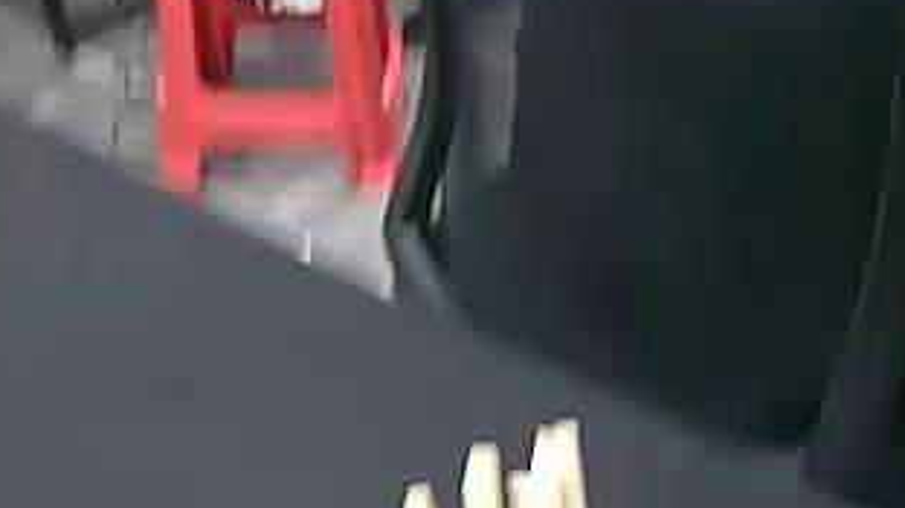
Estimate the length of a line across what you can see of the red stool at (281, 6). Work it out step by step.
Real size ≈ 20.9 cm
Edge pixels: (161, 11), (387, 3)
Apparent size = √((387 - 161)² + (11 - 3)²) = 226 px
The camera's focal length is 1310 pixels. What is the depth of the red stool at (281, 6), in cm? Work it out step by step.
Depth = focal length × real size / apparent size = 1310 × 20.9 / 226 = 121.1 cm
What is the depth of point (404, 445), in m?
0.468
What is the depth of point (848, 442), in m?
0.806
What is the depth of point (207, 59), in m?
1.301
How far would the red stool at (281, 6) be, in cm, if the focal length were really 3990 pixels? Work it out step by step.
Depth = focal length × real size / apparent size = 3990 × 20.9 / 226 = 369.0 cm
